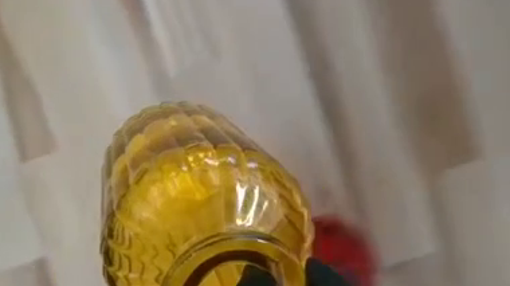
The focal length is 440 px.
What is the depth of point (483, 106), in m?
0.269
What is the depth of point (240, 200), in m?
0.105
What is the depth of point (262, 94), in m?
0.288
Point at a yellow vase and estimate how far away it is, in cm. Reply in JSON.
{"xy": [204, 206], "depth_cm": 10.4}
